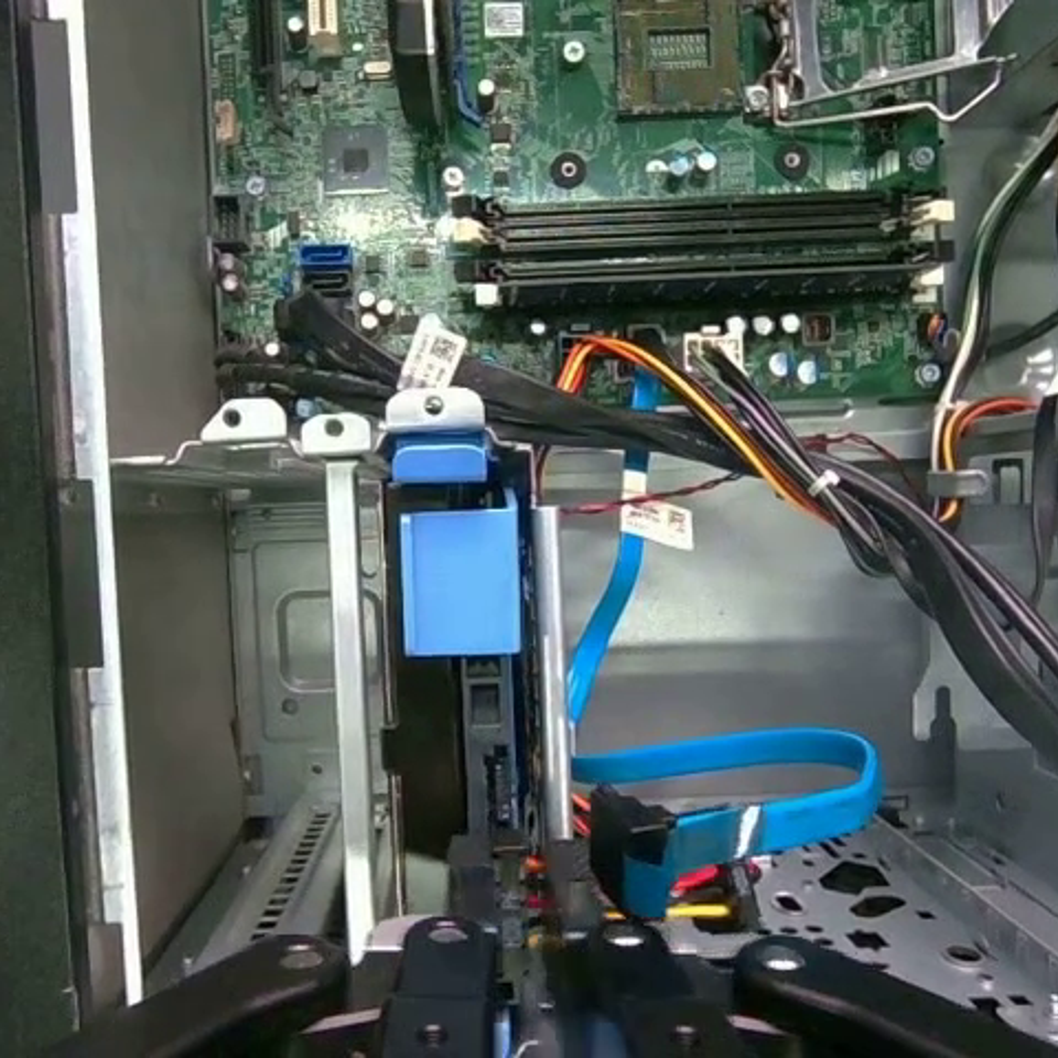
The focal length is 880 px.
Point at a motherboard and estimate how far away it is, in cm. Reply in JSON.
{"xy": [538, 175], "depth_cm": 29.6}
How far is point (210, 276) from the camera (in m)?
0.286
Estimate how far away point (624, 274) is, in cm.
28.5
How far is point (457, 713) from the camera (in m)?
0.165
